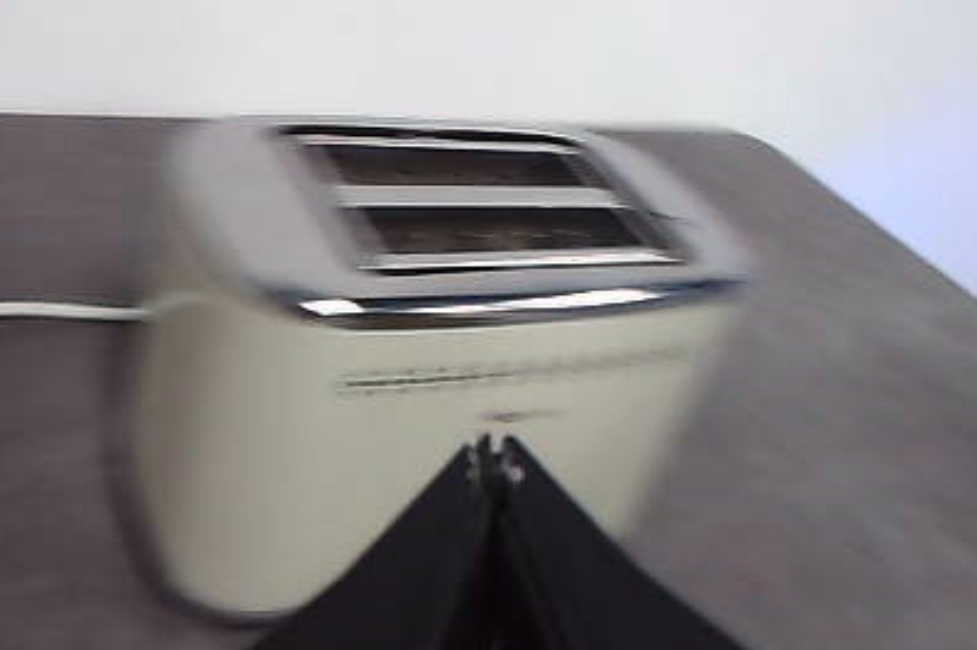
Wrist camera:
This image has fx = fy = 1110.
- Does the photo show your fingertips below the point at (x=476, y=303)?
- yes
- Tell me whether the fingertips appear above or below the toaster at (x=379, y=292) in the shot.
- below
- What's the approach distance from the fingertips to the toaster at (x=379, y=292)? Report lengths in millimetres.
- 251 mm
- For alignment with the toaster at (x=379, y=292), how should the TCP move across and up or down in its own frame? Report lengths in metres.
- 0.040 m to the left; 0.081 m down
